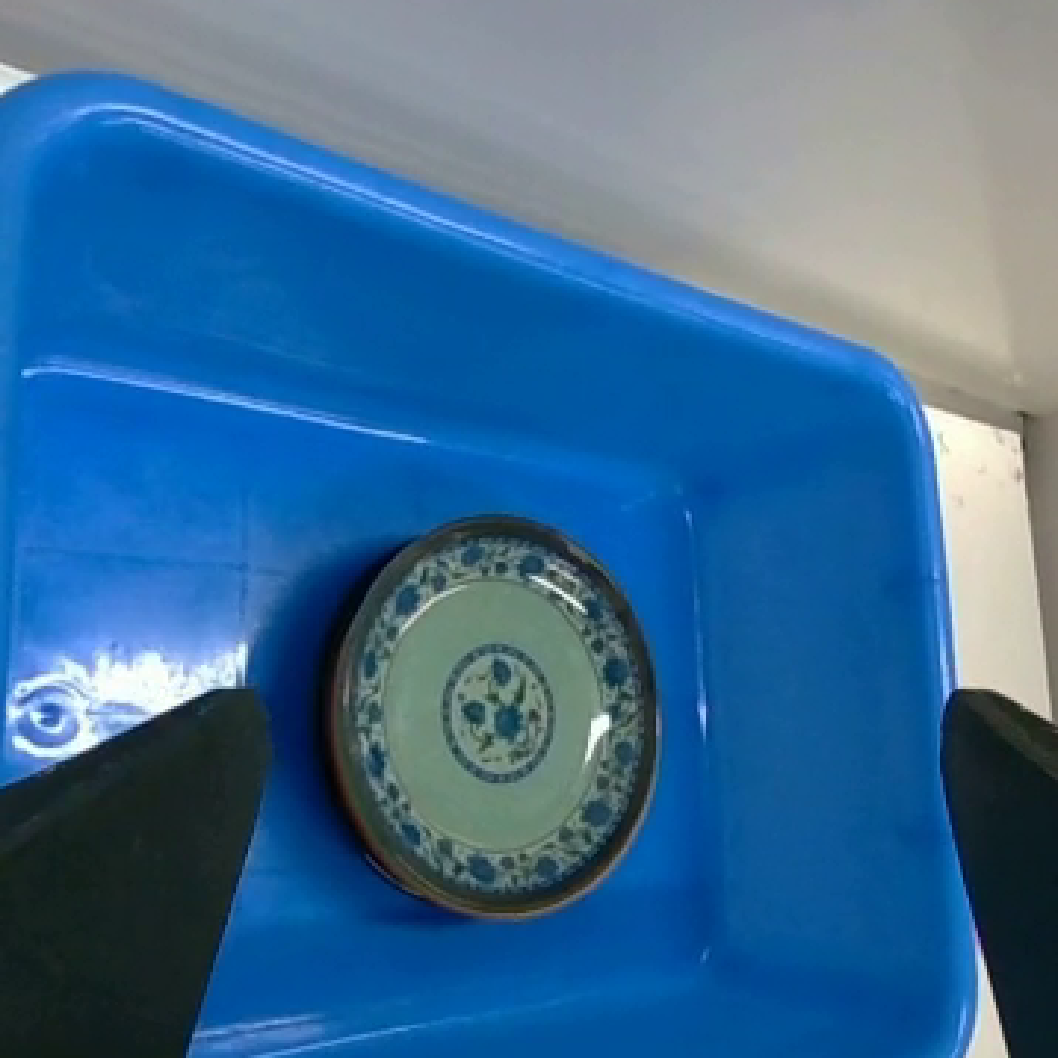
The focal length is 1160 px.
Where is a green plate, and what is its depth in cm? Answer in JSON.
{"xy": [489, 687], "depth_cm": 45.1}
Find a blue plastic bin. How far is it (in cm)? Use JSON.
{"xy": [237, 362], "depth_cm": 41.2}
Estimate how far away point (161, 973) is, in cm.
11.5
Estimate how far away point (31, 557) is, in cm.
37.1
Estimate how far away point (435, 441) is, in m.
0.49
